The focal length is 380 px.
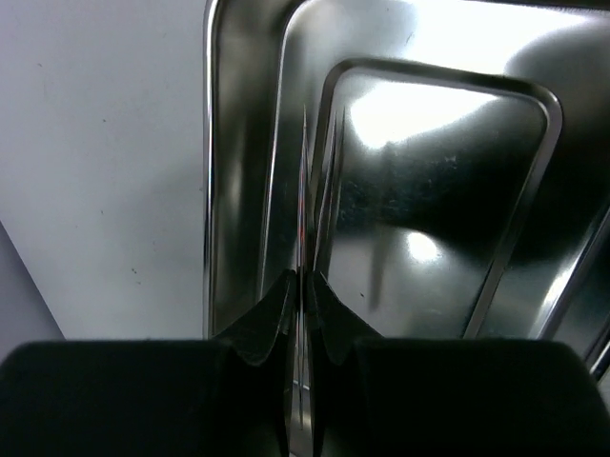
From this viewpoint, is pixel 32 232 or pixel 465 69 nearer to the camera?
pixel 465 69

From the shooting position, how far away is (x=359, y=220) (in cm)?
18.2

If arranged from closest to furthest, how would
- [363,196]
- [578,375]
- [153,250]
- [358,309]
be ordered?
[578,375]
[363,196]
[358,309]
[153,250]

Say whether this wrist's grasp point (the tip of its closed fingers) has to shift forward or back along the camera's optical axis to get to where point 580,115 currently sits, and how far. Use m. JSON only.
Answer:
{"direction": "back", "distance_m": 0.023}

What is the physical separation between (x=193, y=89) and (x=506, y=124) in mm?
155

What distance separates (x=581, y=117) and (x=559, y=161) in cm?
1.6

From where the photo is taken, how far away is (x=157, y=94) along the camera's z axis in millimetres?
219

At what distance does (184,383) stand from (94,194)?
0.298m

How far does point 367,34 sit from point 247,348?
0.134m

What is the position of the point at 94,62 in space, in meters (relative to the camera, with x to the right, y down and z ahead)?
(-0.133, -0.105, 0.236)

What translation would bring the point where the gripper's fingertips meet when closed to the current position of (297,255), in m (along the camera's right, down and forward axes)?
(0.000, -0.004, 0.049)

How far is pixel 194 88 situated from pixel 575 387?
0.211m

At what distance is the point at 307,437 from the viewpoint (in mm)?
204

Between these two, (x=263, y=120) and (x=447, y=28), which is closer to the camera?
(x=447, y=28)

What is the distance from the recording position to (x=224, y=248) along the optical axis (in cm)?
17.4

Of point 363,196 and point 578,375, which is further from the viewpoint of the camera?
point 363,196

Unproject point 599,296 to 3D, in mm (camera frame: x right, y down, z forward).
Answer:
(115, 27, 143)

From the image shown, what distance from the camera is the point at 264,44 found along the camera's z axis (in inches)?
6.41

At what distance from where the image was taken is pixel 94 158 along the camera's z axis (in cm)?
27.1

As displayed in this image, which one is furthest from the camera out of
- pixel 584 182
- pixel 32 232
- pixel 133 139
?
pixel 32 232

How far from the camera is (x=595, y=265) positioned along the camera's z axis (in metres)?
0.141

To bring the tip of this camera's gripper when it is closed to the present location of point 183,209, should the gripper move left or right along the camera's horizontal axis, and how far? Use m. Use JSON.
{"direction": "left", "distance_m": 0.074}

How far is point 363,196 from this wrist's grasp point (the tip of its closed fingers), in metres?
0.053

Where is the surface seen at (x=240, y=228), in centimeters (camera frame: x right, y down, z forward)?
(-3.0, 0.0, 18.3)

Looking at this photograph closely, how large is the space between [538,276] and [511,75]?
7.9 centimetres

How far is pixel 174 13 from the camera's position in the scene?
194mm

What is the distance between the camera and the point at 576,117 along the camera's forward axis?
5.02 inches
